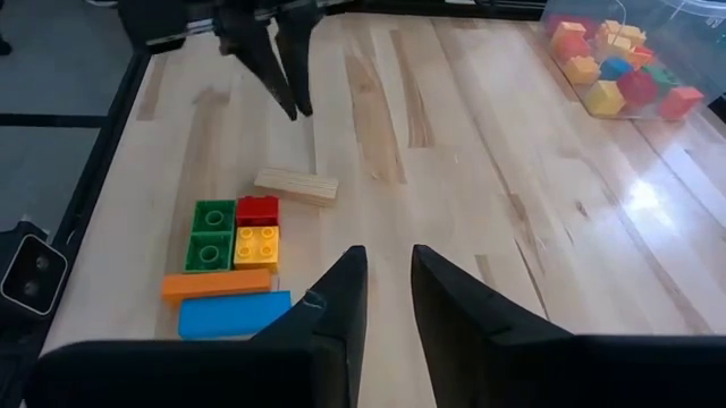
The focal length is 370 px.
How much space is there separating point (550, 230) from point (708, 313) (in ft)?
0.457

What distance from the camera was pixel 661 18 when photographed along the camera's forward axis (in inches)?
15.23

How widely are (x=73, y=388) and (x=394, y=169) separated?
34.3 cm

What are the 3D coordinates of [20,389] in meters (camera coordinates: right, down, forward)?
(-0.209, 0.115, 0.225)

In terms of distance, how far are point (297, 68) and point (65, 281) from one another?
230mm

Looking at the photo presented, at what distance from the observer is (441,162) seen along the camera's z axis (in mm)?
383

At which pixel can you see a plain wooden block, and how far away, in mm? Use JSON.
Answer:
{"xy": [296, 184], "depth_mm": 341}

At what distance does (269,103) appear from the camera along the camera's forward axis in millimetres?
409

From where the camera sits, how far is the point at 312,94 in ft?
1.398

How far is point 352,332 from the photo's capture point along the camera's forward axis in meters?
0.064

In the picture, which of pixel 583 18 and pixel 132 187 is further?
pixel 583 18

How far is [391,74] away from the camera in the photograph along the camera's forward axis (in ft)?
1.528

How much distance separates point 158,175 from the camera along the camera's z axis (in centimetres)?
33.4

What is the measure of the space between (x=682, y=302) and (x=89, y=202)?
0.511 m

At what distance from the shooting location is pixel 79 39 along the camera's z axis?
177.6 cm

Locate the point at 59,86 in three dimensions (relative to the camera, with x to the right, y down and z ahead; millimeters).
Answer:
(-1287, -491, 1562)

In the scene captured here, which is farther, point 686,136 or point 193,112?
point 686,136
